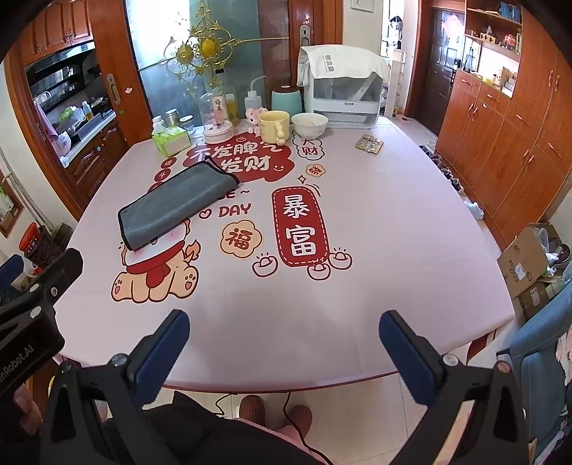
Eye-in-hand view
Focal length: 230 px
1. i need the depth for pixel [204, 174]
554mm
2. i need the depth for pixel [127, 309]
333mm
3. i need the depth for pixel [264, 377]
273mm
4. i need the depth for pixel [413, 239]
417mm
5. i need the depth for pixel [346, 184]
525mm
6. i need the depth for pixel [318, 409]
765mm
